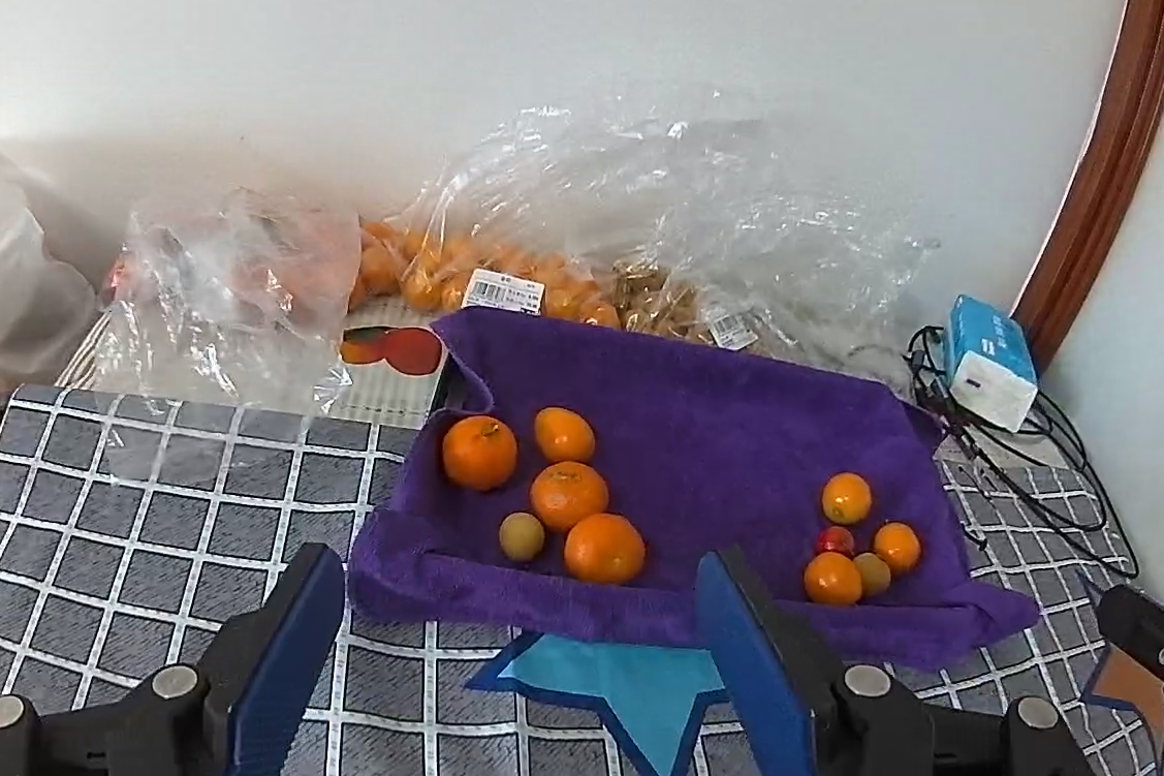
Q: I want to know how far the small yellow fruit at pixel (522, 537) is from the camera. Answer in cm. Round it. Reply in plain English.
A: The small yellow fruit at pixel (522, 537) sits 31 cm from the camera.
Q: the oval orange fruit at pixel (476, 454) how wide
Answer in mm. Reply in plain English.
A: Side to side, the width of the oval orange fruit at pixel (476, 454) is about 40 mm.
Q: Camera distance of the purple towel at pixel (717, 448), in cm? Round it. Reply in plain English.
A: The camera is separated from the purple towel at pixel (717, 448) by 40 cm.
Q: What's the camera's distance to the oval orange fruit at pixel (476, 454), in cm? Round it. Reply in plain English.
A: From where the picture was taken, the oval orange fruit at pixel (476, 454) is about 33 cm away.
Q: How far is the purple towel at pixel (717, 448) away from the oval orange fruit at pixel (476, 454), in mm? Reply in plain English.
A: A straight line from the purple towel at pixel (717, 448) to the oval orange fruit at pixel (476, 454) would be 167 mm long.
